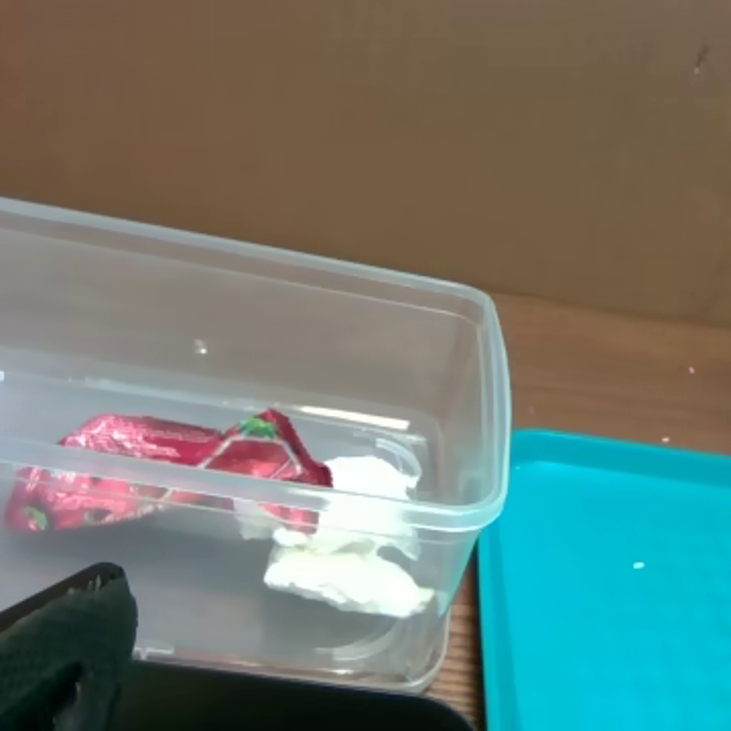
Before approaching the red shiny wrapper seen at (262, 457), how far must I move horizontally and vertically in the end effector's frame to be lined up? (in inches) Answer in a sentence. The alignment correction needed for the red shiny wrapper seen at (262, 457) in gripper coordinates is 3.1 in left and 3.2 in down.
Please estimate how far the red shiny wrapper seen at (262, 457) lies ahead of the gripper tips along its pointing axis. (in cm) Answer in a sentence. Counting only the direction the gripper points, the red shiny wrapper seen at (262, 457) is ahead of the jaw tips by 15.8 cm.
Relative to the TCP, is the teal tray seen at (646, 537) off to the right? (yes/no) yes
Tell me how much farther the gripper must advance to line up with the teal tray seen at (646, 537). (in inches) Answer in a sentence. Ignoring sideways offset, the teal tray seen at (646, 537) is ahead of the fingertips along the gripper's pointing direction by 8.6 in.
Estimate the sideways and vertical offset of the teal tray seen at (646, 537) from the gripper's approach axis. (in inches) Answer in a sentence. The sideways and vertical offset from the gripper's axis to the teal tray seen at (646, 537) is 4.3 in right and 6.9 in down.
